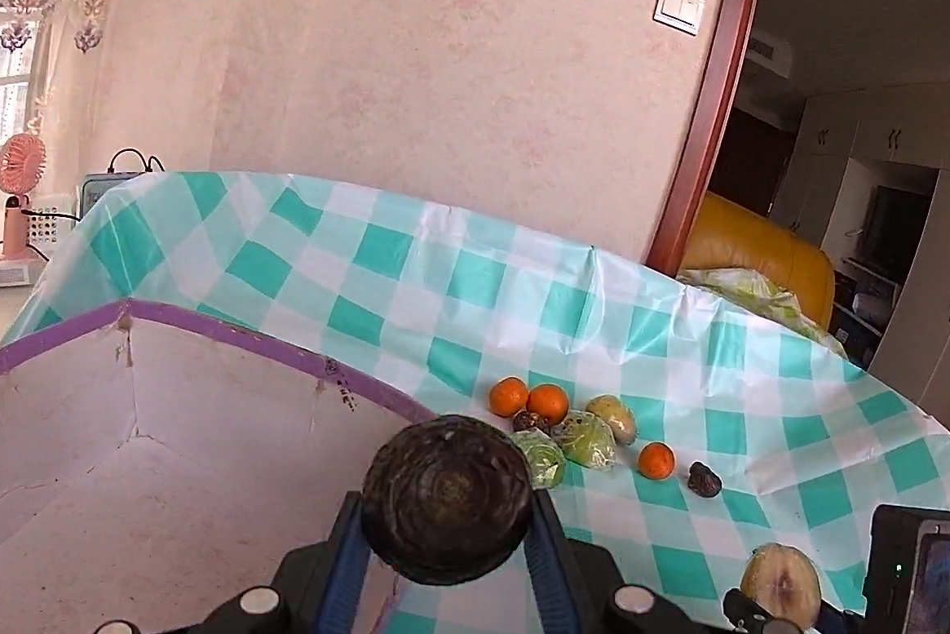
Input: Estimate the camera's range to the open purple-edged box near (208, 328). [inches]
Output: About 11.8 inches.
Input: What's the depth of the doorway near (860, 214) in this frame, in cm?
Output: About 241.6 centimeters.
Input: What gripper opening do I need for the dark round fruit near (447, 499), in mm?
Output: About 37 millimeters.
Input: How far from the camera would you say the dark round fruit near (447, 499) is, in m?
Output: About 0.109 meters.
